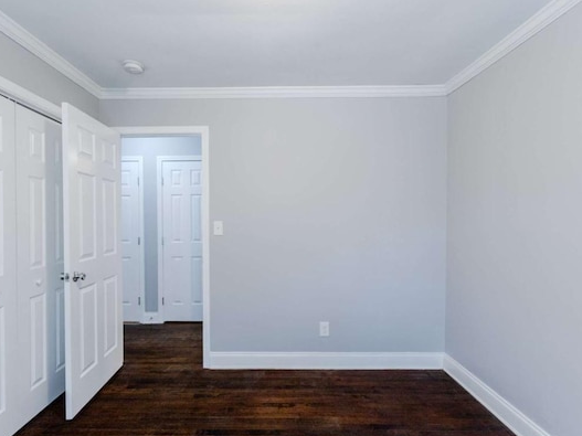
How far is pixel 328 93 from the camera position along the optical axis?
2745 mm

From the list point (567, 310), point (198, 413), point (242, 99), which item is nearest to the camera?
point (567, 310)

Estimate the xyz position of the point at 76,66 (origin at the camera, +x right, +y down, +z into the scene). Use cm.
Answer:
(-157, -111, 225)

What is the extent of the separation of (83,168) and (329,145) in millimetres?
1903

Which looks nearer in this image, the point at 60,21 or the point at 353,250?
the point at 60,21

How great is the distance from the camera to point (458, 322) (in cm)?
263

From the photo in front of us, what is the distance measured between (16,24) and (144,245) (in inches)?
103

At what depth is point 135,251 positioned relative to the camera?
12.8 ft

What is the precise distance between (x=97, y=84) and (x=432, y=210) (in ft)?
9.84

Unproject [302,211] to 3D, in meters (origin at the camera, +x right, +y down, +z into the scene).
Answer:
(0.09, -0.06, 2.76)

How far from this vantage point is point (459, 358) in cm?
262

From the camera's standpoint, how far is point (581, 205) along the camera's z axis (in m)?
1.63

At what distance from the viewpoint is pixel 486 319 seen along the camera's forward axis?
2.30 metres

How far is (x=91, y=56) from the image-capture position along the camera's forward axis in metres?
2.12

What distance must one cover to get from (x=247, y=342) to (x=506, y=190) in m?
2.23

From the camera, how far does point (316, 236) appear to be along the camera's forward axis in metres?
2.77

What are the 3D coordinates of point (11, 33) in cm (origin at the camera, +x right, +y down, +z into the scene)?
(-161, -106, 174)

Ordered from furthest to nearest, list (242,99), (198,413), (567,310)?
1. (242,99)
2. (198,413)
3. (567,310)

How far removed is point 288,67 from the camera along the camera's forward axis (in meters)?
2.37

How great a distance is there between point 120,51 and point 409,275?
9.11ft

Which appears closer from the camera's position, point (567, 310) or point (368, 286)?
point (567, 310)

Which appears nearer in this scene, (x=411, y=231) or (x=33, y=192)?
(x=33, y=192)

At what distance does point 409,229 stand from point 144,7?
2.44 metres
